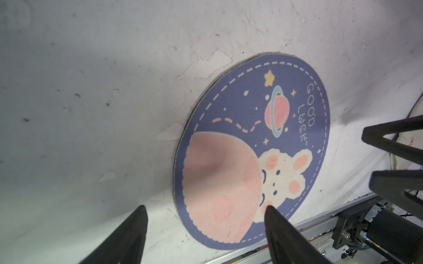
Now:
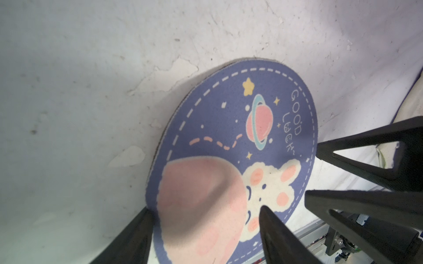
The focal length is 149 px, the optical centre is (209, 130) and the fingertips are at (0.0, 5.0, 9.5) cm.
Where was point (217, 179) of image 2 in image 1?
[233, 155]
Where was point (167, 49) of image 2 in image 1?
[209, 43]
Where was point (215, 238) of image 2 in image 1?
[230, 210]
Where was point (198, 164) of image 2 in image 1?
[218, 139]
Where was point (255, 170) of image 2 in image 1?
[271, 155]
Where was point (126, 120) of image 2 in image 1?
[172, 100]
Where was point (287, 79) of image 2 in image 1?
[304, 73]
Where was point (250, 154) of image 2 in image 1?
[267, 140]
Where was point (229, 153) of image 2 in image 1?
[247, 135]
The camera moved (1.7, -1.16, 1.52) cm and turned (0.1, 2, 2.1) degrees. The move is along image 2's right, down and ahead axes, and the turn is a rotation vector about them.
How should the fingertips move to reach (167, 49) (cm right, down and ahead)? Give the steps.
In image 1: (209, 43)
Lens distortion: small
Corrected for the turn = (209, 43) rotated by (-0.1, -2, -2.1) degrees = (201, 43)
Disparity in x = 201 - 167 = 34 px
Pixels from centre = 201 - 209 = -8 px
Depth = (focal length · move right - pixels from centre · move ahead) / disparity = (149 · 1.7 - (-8) · 1.52) / 34 = (253.3 - (-12.16)) / 34 = 265.46 / 34 = 7.8 cm
Right of the camera ≈ -2.2 cm
Down from the camera ≈ -4.0 cm
Offset = (right, down, depth) - fingertips = (-2.2, -4.0, 7.8) - (0.0, 5.0, 9.5) = (-2.2, -9.0, -1.7) cm
If I closed now, would that point be between the fingertips? no
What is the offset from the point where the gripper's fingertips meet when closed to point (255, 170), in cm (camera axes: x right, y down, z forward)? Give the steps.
In image 1: (271, 155)
Lens distortion: small
Corrected for the turn = (271, 155) rotated by (-0.1, -2, -2.1) degrees = (266, 153)
Disparity in y = 153 - 170 = -17 px
Pixels from centre = 153 - 130 = 23 px
Depth = (focal length · move down - pixels from centre · move ahead) / disparity = (149 · (-1.16) - 23 · 1.52) / (-17) = (-172.84 - 34.96) / (-17) = -207.8 / (-17) = 12.2 cm
Right of the camera ≈ 3.9 cm
Down from the camera ≈ 3.1 cm
Offset = (right, down, depth) - fingertips = (3.9, 3.1, 12.2) - (0.0, 5.0, 9.5) = (3.9, -1.9, 2.7) cm
If I closed now, would that point be between the fingertips? no
